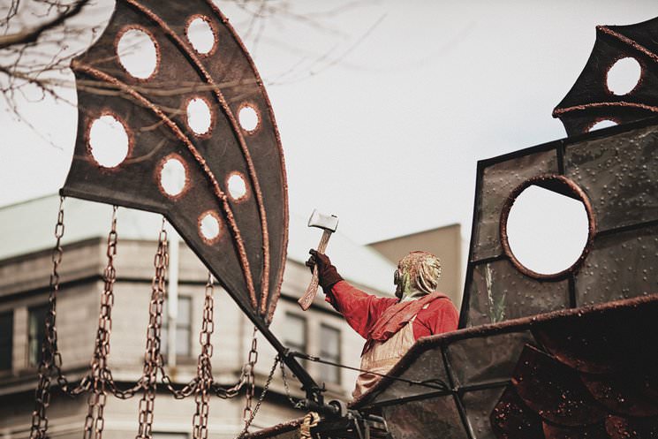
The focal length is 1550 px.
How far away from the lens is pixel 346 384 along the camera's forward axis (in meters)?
41.0

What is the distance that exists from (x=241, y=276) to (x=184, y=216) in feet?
2.62

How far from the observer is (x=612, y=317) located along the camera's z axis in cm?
1198

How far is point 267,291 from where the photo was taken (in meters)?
14.6

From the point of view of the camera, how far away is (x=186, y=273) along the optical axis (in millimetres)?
38344

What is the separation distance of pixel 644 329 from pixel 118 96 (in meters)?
5.00

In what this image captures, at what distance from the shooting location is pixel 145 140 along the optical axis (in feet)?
45.9

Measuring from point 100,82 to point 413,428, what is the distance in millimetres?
3912

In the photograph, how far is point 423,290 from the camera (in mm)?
14383

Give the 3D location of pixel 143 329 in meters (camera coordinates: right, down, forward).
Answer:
(-4.58, 2.71, 38.28)

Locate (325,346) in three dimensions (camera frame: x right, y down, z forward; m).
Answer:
(-0.09, 3.32, 40.50)

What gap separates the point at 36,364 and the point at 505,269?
2697 centimetres

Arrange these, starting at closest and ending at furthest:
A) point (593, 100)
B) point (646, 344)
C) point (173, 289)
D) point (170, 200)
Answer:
point (646, 344)
point (170, 200)
point (593, 100)
point (173, 289)

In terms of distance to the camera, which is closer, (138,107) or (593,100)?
(138,107)

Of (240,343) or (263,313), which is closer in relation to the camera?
(263,313)

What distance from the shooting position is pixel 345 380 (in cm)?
4109

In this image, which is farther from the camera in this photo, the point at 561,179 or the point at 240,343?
the point at 240,343

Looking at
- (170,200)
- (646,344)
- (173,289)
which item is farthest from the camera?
(173,289)

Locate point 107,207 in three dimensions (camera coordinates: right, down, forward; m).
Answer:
(-5.61, -0.31, 39.22)

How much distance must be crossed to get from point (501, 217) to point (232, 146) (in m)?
2.89

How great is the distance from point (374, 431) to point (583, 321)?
99.9 inches

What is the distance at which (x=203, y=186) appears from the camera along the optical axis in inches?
570

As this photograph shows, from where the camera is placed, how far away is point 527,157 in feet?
44.0
